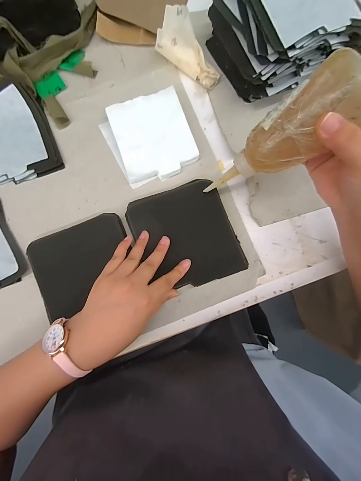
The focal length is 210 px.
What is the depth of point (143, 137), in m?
0.301
